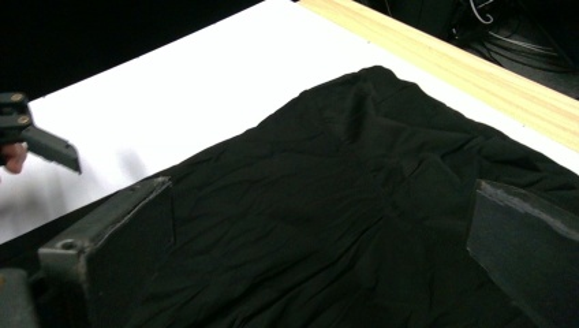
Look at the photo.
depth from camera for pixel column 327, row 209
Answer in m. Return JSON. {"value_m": 0.233}
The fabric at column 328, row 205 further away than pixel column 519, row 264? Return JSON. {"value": true}
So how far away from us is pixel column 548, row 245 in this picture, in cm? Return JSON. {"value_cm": 6.3}
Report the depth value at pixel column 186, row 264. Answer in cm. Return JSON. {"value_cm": 22.6}
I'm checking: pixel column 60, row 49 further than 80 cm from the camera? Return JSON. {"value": false}
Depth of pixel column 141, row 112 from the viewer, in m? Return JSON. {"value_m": 0.343}
